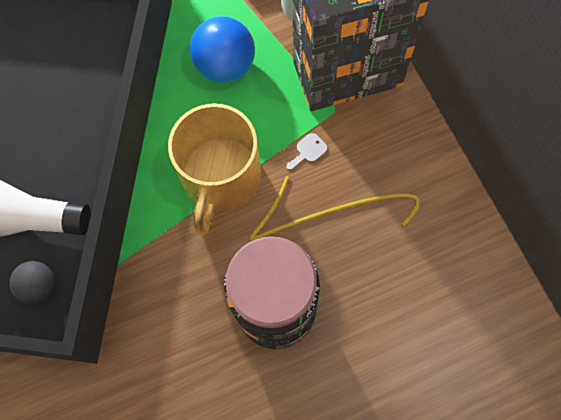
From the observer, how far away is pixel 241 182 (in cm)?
61.6

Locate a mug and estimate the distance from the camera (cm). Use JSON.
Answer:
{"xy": [215, 157], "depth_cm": 68.4}

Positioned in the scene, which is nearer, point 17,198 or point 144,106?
point 17,198

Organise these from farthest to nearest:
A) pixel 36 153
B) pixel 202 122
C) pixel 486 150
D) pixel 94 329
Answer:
pixel 486 150
pixel 36 153
pixel 202 122
pixel 94 329

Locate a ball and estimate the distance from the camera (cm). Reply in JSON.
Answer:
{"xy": [222, 49], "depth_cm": 65.7}

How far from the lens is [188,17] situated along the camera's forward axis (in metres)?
0.742

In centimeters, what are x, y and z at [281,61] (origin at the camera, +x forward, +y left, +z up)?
(72.2, -0.1, 16.0)

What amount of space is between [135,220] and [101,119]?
11.8cm

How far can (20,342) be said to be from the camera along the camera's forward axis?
55.9cm

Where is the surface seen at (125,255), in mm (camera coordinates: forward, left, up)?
(658, 152, -45)

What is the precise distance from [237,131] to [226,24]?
0.349ft

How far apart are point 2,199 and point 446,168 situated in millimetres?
433

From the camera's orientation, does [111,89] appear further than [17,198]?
Yes

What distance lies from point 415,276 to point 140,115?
1.042ft

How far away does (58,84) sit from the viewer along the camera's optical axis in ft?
2.350

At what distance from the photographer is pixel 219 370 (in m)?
0.622

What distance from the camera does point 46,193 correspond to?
67.7cm

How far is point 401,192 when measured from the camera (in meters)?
0.673

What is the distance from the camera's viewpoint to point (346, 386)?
0.615m
